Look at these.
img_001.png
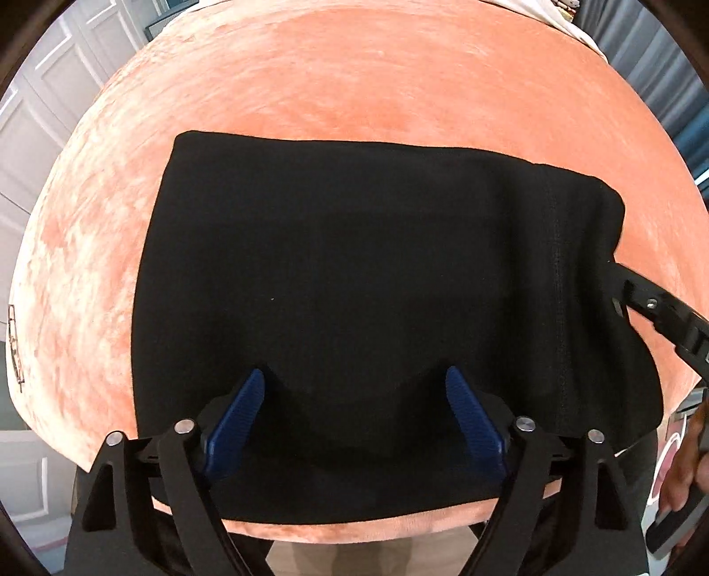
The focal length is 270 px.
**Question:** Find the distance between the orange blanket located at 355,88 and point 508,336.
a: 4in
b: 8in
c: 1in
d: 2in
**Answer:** b

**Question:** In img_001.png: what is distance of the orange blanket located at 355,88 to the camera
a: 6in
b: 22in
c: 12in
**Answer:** a

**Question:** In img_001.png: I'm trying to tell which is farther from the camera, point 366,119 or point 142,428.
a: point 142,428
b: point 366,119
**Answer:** b

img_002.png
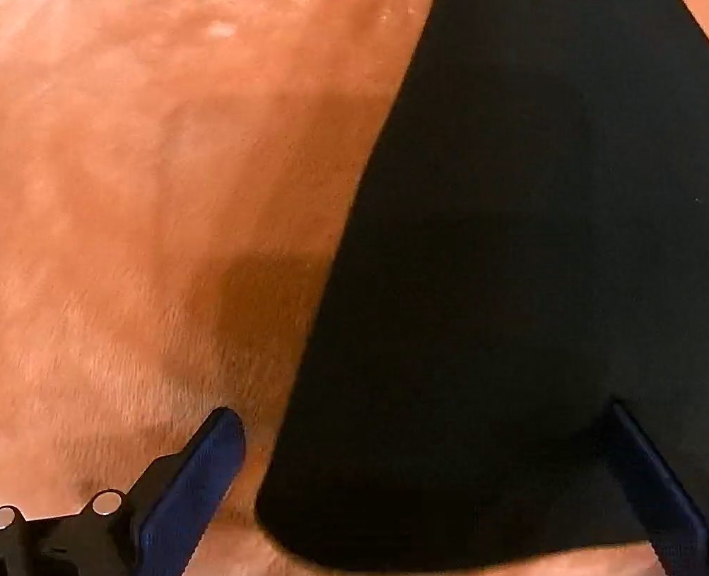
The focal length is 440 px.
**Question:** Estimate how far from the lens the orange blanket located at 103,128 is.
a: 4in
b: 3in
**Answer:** a

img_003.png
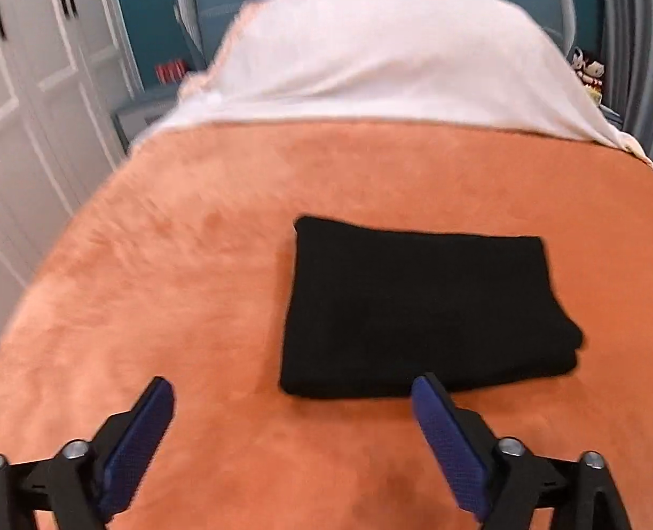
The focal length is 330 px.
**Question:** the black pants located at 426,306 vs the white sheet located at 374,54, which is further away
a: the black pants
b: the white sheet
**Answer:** b

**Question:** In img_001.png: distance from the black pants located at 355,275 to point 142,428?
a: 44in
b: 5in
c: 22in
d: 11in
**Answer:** b

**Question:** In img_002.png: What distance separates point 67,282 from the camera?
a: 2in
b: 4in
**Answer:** b

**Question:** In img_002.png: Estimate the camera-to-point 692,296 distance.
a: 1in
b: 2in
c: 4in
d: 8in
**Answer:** c

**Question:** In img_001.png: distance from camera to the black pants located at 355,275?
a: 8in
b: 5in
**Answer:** b

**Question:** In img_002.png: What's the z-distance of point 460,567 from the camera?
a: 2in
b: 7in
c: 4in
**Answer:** c

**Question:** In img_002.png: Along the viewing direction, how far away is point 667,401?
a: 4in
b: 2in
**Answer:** a

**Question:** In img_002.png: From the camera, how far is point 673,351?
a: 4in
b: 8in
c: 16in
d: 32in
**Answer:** a

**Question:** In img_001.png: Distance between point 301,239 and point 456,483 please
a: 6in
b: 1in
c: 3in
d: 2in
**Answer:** a

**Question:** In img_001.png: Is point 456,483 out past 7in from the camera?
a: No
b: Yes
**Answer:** a

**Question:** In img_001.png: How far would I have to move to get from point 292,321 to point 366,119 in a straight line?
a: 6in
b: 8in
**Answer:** a

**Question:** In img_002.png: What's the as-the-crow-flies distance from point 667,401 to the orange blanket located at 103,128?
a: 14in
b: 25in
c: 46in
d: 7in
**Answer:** d

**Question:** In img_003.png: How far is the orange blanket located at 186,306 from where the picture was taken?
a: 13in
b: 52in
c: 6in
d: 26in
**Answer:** a

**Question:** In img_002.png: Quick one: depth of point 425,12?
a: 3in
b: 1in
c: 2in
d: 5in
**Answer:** d

